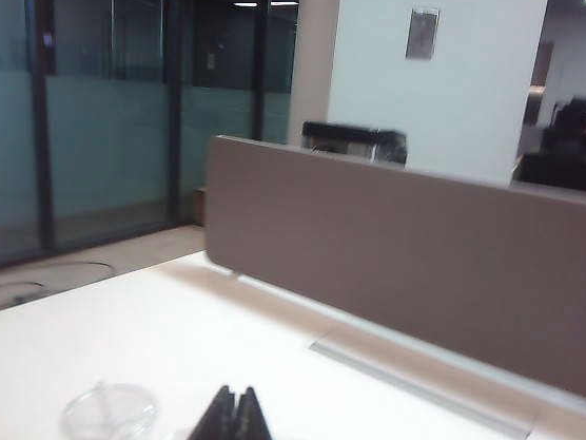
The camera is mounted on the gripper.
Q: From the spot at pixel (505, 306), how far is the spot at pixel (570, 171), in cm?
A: About 261 cm.
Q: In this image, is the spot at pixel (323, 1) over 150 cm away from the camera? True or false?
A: True.
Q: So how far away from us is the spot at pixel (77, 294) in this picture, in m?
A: About 1.05 m.
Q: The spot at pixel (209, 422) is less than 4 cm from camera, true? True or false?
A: False.
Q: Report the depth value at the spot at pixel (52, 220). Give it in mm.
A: About 2915 mm.
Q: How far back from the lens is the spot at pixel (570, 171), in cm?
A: About 301 cm.
